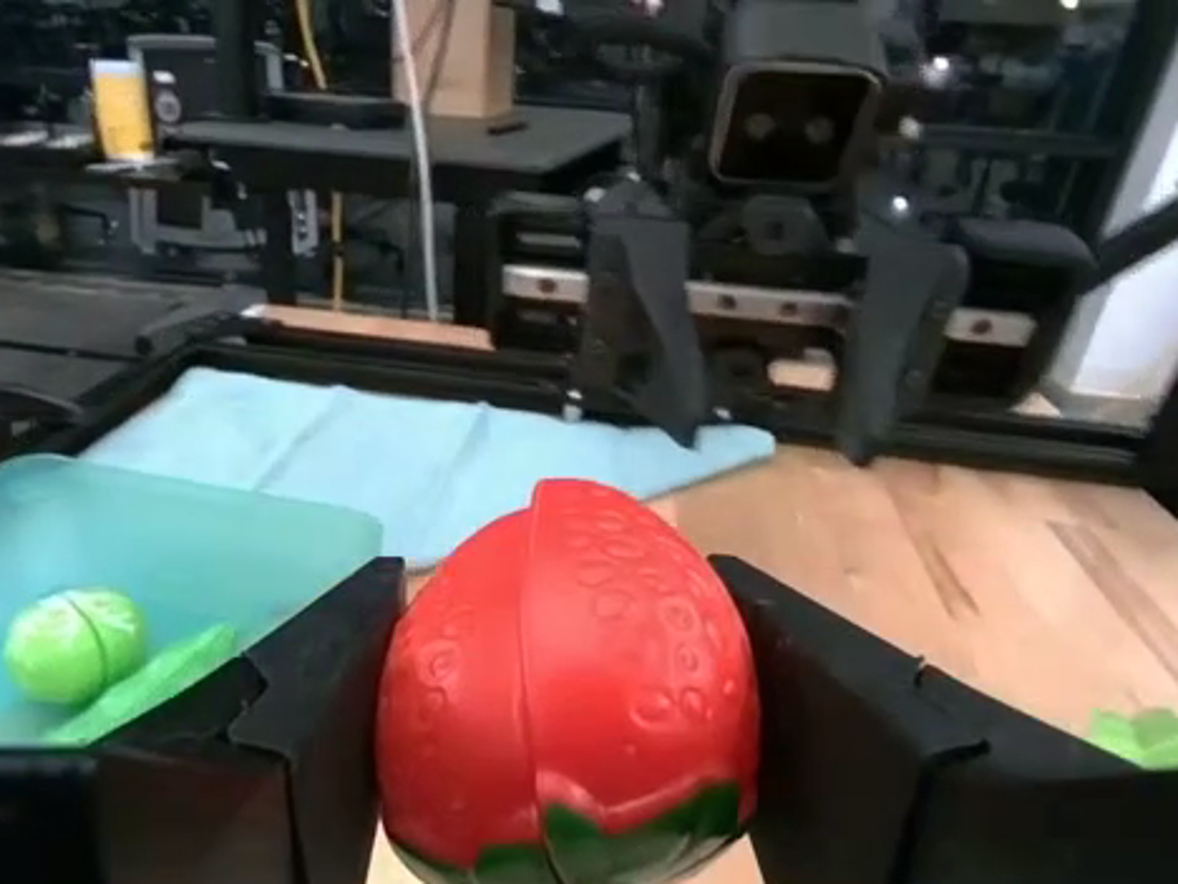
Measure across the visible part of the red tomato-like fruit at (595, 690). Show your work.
Actual span ~ 3.7 cm
Edges: (383, 690), (753, 690)
Span in the image = 753 - 383 = 370 px
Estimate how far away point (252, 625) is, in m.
0.388
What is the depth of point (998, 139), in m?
3.127
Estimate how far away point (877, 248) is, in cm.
25.7
